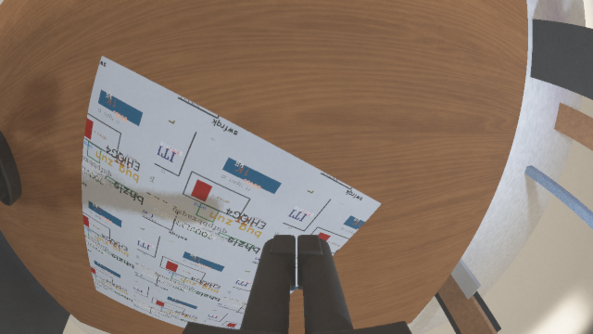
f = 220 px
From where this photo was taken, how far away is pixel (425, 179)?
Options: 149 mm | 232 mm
149 mm
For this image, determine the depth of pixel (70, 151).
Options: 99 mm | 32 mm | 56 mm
99 mm
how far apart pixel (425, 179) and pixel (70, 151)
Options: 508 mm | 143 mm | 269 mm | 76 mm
269 mm
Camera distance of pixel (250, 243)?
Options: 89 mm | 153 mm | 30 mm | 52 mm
153 mm
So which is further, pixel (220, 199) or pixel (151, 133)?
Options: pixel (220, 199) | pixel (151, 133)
pixel (220, 199)
